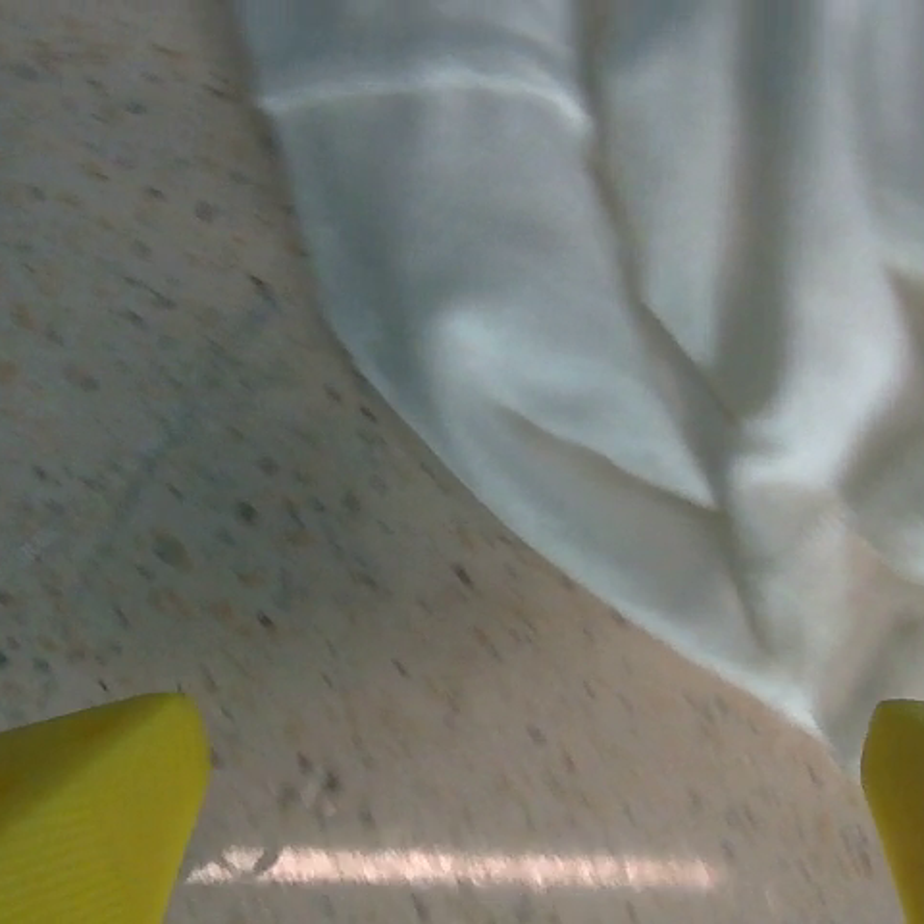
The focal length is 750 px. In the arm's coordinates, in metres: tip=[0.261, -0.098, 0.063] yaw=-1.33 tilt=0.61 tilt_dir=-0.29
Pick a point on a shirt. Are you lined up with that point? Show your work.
Shirt: at (772, 289)
Spot straight below the gripper: (443, 652)
Gap right in the image ≈ 0.044 m
Gap up in the image ≈ 0.063 m
Image right, in the arm's axes = (cos(yaw), sin(yaw)) = (cos(-1.33), sin(-1.33)) = (0.238, -0.971)
Image up, in the arm's axes = (-sin(yaw), cos(yaw)) = (0.971, 0.238)
Move = gap right × image right + gap up × image up = 0.044 × (0.238, -0.971) + 0.063 × (0.971, 0.238) = (0.072, -0.028) m
Goal = tip + move = (0.261, -0.098) + (0.072, -0.028) = (0.333, -0.126) m
Length of the move = √(0.072² + (-0.028)²) = 0.077 m
Lined up (within 0.02 m)? 0.077 ≥ 0.02, so no
